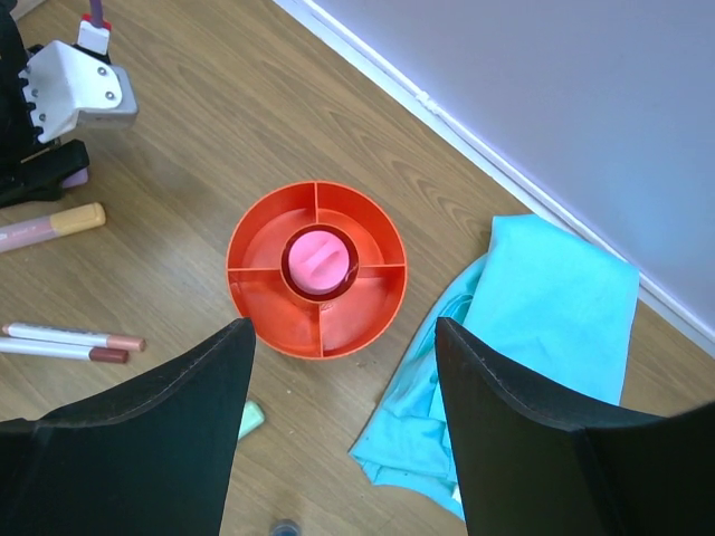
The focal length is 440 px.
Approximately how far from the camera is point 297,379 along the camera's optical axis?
0.432 meters

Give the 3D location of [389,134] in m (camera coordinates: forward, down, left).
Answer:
(0.503, -0.156, -0.033)

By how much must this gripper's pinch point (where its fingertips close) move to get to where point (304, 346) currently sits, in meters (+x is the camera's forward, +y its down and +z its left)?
(0.245, 0.049, 0.044)

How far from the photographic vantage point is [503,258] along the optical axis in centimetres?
45.0

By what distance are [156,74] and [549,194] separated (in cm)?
46.9

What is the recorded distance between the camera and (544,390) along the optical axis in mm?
84

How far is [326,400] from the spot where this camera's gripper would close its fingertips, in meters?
0.304

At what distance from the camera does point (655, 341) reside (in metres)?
0.490

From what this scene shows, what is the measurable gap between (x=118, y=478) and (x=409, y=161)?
46.8 centimetres

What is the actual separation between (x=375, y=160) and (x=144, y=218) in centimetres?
25.3

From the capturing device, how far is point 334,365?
440 mm

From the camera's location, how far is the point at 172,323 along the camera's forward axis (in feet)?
1.406

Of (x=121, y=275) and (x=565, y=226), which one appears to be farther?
(x=565, y=226)

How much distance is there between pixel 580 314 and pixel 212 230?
396 millimetres

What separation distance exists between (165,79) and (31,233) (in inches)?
8.40

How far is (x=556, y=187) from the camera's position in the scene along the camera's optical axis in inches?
19.88

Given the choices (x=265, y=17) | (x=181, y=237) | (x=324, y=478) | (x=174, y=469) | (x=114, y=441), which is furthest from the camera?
(x=265, y=17)

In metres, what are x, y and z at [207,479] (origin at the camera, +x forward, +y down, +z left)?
(0.104, 0.050, 0.037)

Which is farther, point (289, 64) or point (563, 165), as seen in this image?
point (289, 64)

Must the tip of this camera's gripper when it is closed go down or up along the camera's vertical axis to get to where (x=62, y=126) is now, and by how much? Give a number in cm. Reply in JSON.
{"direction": "up", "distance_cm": 12.3}

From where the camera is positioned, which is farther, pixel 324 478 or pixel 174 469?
pixel 324 478

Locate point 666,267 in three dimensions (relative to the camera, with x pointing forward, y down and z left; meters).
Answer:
(0.488, -0.003, -0.344)

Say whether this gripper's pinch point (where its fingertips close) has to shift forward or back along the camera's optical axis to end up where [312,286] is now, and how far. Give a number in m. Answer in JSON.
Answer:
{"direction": "forward", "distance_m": 0.157}

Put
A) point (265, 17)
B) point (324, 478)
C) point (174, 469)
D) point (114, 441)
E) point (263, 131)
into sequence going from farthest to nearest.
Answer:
point (265, 17), point (263, 131), point (324, 478), point (174, 469), point (114, 441)

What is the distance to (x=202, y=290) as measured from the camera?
1.440 ft

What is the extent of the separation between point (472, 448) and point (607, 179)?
1.435 feet

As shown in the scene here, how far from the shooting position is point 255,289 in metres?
0.418
